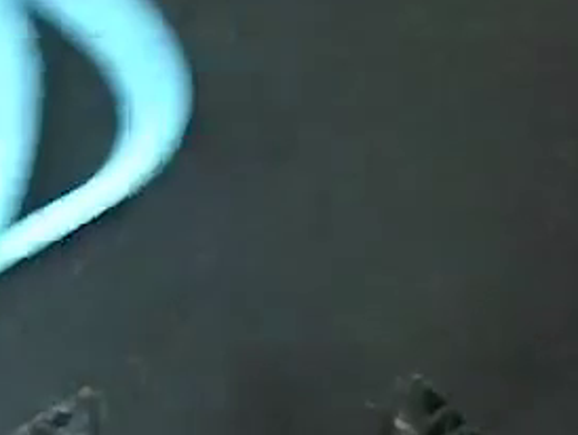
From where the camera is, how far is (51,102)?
175mm

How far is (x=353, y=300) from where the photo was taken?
194 millimetres

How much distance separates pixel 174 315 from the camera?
7.28 inches

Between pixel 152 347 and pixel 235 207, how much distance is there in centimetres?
3.2

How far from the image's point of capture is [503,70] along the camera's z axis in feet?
0.615

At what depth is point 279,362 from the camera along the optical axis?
193mm

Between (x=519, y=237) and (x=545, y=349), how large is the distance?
2.7cm

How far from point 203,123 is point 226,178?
11 mm

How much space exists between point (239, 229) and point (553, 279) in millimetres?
66

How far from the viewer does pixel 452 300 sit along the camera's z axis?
199 millimetres

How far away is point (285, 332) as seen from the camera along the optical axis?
0.192 metres

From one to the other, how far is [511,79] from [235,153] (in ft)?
0.175

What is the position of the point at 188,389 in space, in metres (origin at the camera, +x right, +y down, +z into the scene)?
(-0.020, 0.034, 0.189)

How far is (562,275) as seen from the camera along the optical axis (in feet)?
0.660

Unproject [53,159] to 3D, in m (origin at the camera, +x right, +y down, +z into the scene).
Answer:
(-0.044, -0.011, 0.177)

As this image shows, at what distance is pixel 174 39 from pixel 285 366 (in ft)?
0.223

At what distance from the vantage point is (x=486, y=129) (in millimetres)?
189

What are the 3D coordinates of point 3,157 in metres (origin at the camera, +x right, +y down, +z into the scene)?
(-0.052, -0.011, 0.172)
